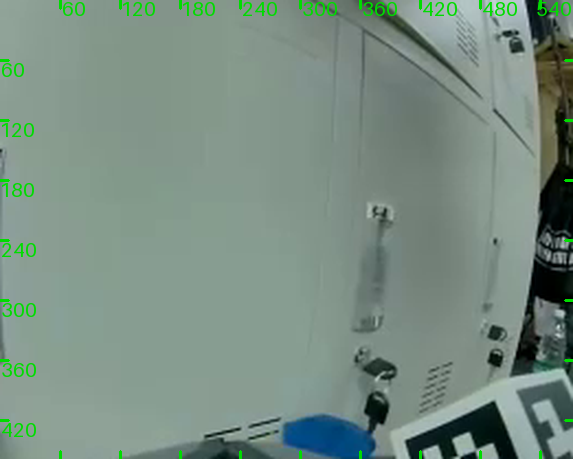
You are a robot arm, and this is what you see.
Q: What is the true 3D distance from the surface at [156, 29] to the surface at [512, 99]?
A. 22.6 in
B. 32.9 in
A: A. 22.6 in
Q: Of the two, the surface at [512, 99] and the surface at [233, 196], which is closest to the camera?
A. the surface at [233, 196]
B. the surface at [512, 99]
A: A. the surface at [233, 196]
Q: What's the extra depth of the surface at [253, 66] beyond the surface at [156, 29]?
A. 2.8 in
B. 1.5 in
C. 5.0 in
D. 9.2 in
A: B. 1.5 in
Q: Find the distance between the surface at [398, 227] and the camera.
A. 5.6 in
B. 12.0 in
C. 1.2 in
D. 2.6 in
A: B. 12.0 in
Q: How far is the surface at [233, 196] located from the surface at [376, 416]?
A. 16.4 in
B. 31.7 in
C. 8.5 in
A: C. 8.5 in
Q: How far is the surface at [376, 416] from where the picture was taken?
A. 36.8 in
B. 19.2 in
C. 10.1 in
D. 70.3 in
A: C. 10.1 in
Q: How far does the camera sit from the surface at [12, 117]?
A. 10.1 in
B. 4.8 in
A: B. 4.8 in
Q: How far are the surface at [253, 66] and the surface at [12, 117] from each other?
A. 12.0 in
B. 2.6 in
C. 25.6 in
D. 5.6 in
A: D. 5.6 in
